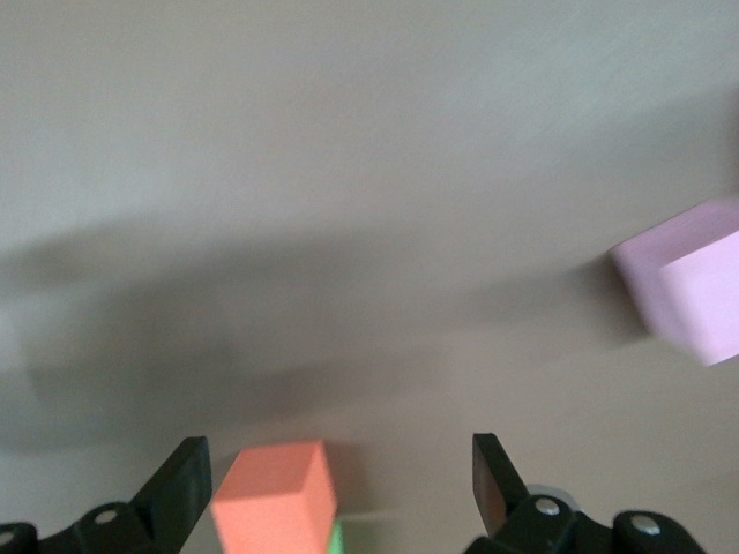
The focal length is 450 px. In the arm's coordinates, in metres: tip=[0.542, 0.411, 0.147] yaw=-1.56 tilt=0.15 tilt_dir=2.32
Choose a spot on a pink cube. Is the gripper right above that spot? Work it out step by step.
Pink cube: at (688, 277)
Where the gripper would land: (378, 318)
Error right in the picture ~ 0.162 m
Error up in the picture ~ 0.044 m
Picture right, in the arm's axes = (cos(yaw), sin(yaw)) = (cos(-1.56), sin(-1.56)) = (0.011, -1.000)
Picture up, in the arm's axes = (-sin(yaw), cos(yaw)) = (1.000, 0.011)
Move = error right * picture right + error up * picture up = 0.162 * (0.011, -1.000) + 0.044 * (1.000, 0.011) = (0.046, -0.162) m
Goal = tip + move = (0.542, 0.411) + (0.046, -0.162) = (0.588, 0.249) m
Length of the move = sqrt(0.046**2 + (-0.162)**2) = 0.168 m
Lined up (within 0.02 m)? 0.168 >= 0.02, so no
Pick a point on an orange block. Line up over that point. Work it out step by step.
Orange block: at (275, 496)
Where the gripper would land: (378, 318)
Error right in the picture ~ -0.058 m
Error up in the picture ~ -0.096 m
Picture right, in the arm's axes = (cos(yaw), sin(yaw)) = (cos(-1.56), sin(-1.56)) = (0.011, -1.000)
Picture up, in the arm's axes = (-sin(yaw), cos(yaw)) = (1.000, 0.011)
Move = error right * picture right + error up * picture up = -0.058 * (0.011, -1.000) + (-0.096) * (1.000, 0.011) = (-0.097, 0.057) m
Goal = tip + move = (0.542, 0.411) + (-0.097, 0.057) = (0.445, 0.468) m
Length of the move = sqrt((-0.097)**2 + 0.057**2) = 0.113 m
Lined up before the move (within 0.02 m)? 0.113 >= 0.02, so no
